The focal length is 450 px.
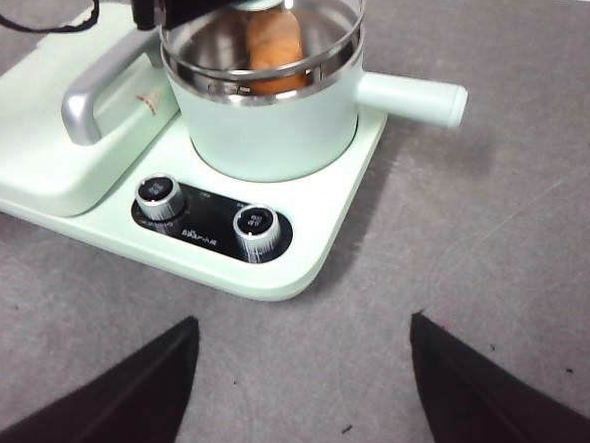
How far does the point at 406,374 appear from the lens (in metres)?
0.329

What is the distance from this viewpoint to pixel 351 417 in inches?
12.37

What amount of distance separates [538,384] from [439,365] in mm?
274

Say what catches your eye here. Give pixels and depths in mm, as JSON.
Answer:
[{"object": "steamer", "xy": [270, 113], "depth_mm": 318}, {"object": "orange-brown potato", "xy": [272, 43], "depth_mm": 344}]

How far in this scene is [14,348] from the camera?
1.191 ft

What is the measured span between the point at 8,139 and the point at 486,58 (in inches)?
20.08

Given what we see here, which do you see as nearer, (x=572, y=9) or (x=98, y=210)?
(x=98, y=210)

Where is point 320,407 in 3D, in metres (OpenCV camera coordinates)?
(0.018, 0.131, 0.319)

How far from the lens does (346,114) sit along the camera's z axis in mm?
358

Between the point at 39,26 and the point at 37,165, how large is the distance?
1.352 feet

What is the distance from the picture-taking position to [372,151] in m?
0.407

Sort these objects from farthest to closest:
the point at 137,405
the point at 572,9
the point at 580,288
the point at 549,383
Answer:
the point at 572,9, the point at 580,288, the point at 549,383, the point at 137,405

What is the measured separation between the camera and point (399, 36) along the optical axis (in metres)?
0.583

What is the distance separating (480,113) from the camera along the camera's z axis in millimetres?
488

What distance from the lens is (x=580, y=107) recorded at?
1.579 ft

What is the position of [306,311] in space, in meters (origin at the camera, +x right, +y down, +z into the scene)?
(0.009, 0.073, 0.363)

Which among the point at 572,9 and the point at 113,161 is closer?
the point at 113,161

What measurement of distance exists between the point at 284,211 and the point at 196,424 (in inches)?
6.53
